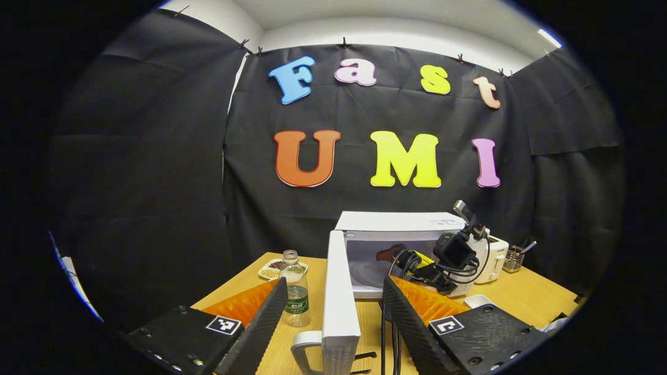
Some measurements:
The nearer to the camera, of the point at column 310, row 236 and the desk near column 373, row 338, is the desk near column 373, row 338.
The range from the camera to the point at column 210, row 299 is 34.6 centimeters.
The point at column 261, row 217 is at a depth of 81.5 centimeters.
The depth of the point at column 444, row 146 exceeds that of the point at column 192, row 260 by 20.1 centimeters.
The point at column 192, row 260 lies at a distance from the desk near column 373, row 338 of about 74.7 centimeters.
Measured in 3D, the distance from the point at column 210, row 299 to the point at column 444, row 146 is 110.7 centimeters.
